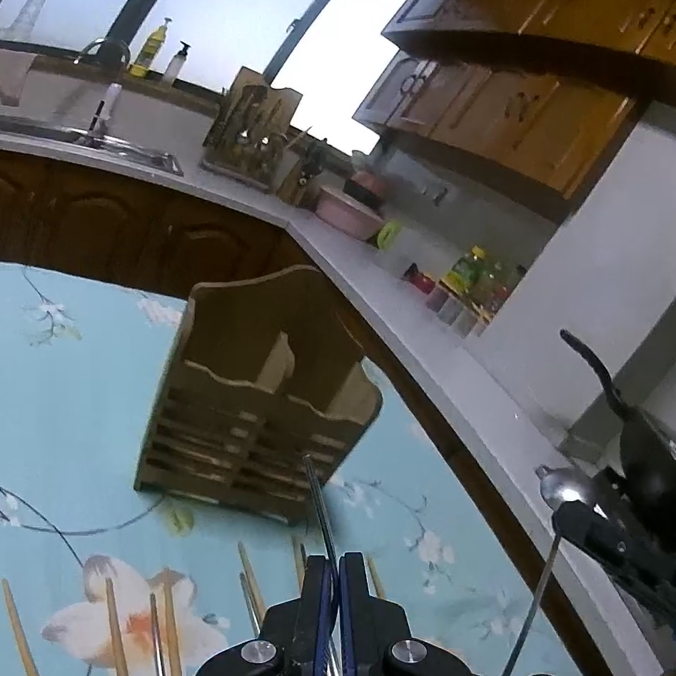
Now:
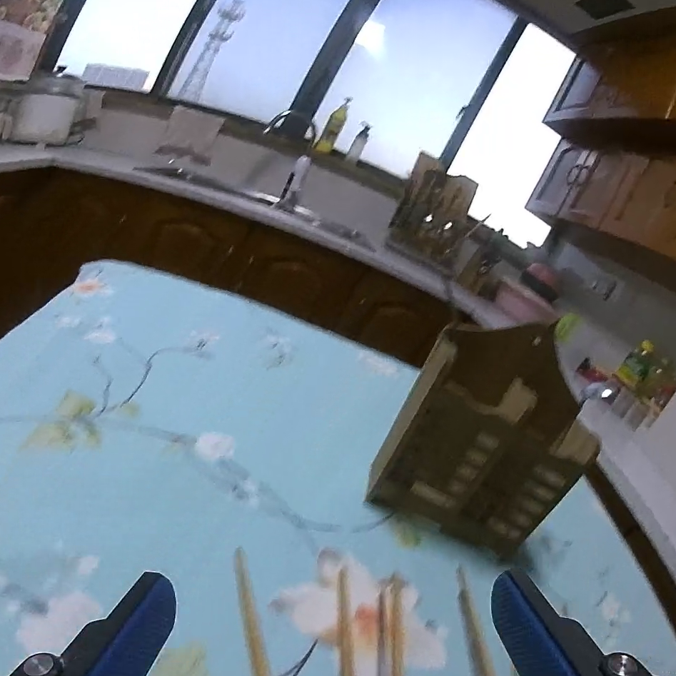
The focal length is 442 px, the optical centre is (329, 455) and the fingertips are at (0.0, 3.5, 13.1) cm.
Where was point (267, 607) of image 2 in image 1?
[40, 637]
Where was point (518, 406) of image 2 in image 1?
[277, 372]
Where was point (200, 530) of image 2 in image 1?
out of view
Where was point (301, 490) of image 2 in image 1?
[62, 494]
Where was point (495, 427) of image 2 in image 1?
[250, 399]
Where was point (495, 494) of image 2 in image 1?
[265, 465]
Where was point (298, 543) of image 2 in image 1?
[63, 557]
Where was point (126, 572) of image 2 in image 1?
out of view
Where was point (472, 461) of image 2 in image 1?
[232, 437]
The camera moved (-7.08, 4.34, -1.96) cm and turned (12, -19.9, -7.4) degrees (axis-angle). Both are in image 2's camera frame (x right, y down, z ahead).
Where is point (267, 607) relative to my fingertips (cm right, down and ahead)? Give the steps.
Match in image 1: (40, 637)
Lens distortion: too large to triangulate
Estimated depth ≈ 23.3 cm
Right of the camera ≈ -3.4 cm
Down from the camera ≈ 8.4 cm
From the fingertips = (right, down, depth) - fingertips = (-3.4, 8.4, 23.3) - (0.0, 3.5, 13.1) = (-3.4, 4.9, 10.2) cm
Is that point where the fingertips would close? no
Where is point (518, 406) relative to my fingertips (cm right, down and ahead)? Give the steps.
Match in image 1: (277, 372)
Lens distortion: too large to triangulate
Estimated depth ≈ 30.4 cm
Right of the camera ≈ 14.0 cm
Down from the camera ≈ -3.6 cm
From the fingertips = (right, down, depth) - fingertips = (14.0, -3.6, 30.4) - (0.0, 3.5, 13.1) = (14.0, -7.1, 17.3) cm
Is that point where the fingertips would close? no
